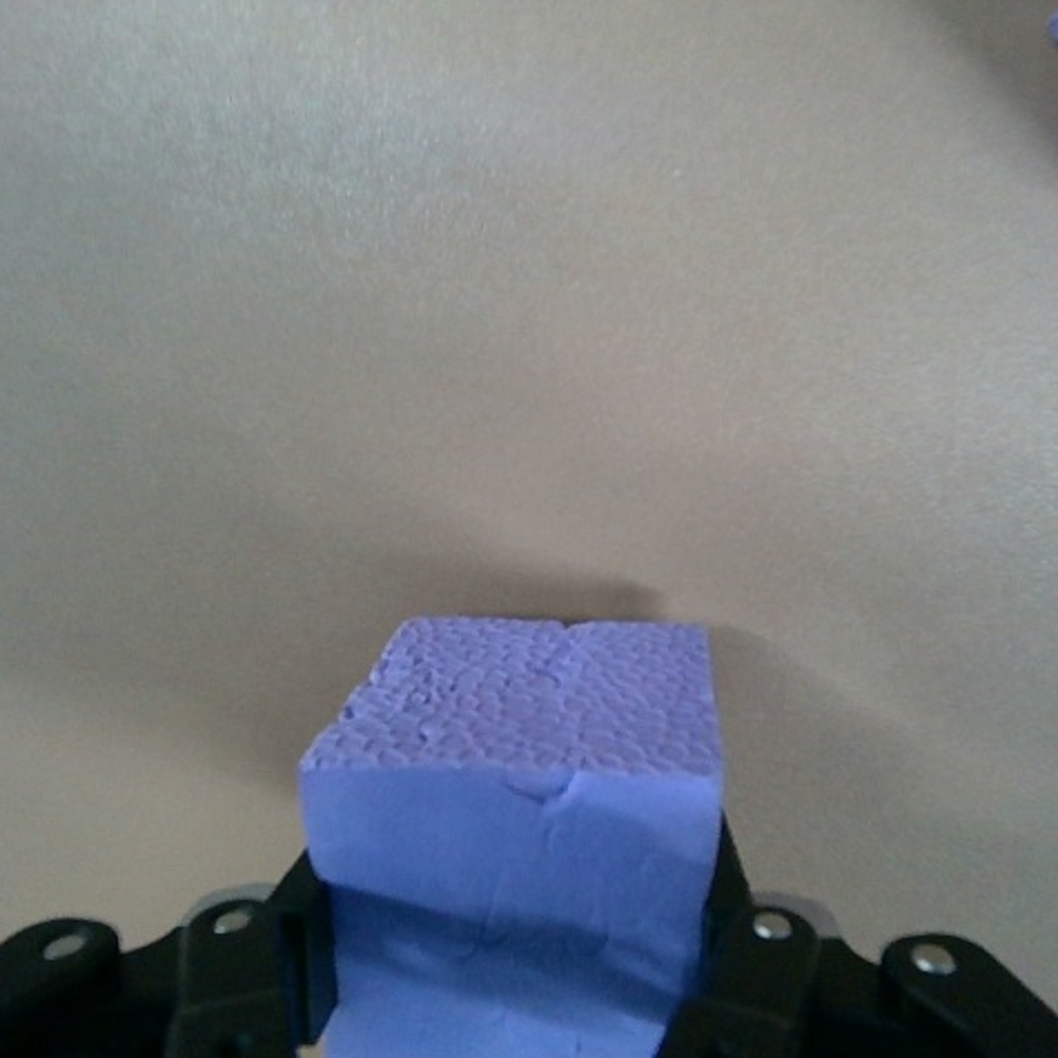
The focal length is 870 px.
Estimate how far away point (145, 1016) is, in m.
0.10
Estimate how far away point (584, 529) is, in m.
0.18
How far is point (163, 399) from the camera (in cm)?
18.7
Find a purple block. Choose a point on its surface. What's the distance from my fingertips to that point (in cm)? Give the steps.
Where the fingertips would meet: pixel (529, 870), depth ~ 16.4 cm
Purple block: pixel (511, 796), depth ~ 11.8 cm
Ahead = object depth - fingertip depth = 11.8 - 16.4 = -4.6 cm
Right of the fingertips ~ 0.0 cm
Down from the fingertips ~ -2.8 cm
Total distance = sqrt(ahead**2 + right**2 + down**2) = sqrt((-4.6)**2 + 0.0**2 + (-2.8)**2) = 5.4 cm
